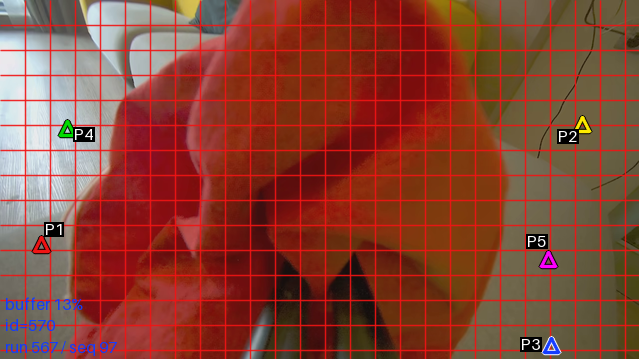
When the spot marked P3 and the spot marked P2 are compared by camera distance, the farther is the spot marked P2.
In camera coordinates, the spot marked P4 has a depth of 101 centimetres.
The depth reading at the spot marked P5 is 30 centimetres.
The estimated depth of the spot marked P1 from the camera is 23 centimetres.
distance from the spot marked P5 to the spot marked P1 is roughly 56 centimetres
